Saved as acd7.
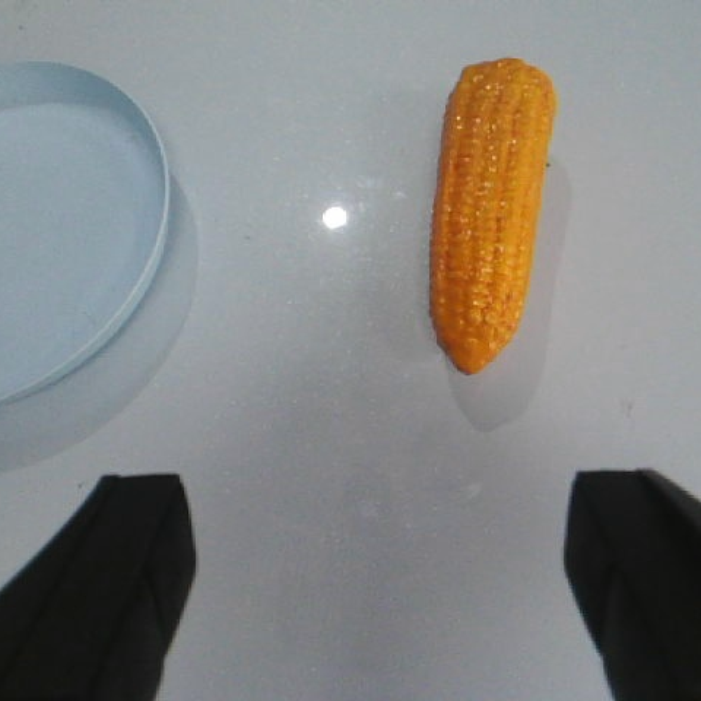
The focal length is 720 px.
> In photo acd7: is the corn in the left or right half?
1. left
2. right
2. right
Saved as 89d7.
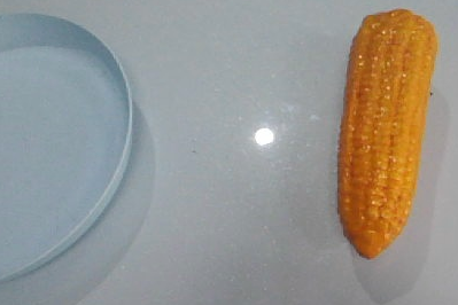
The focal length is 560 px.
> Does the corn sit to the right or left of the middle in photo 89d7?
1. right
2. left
1. right
